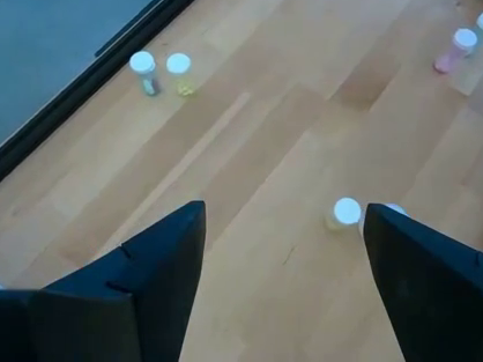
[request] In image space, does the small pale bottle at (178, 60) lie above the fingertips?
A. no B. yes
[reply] B
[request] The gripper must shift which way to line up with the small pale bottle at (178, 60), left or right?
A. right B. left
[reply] B
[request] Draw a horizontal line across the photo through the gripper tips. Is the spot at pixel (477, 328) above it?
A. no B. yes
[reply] A
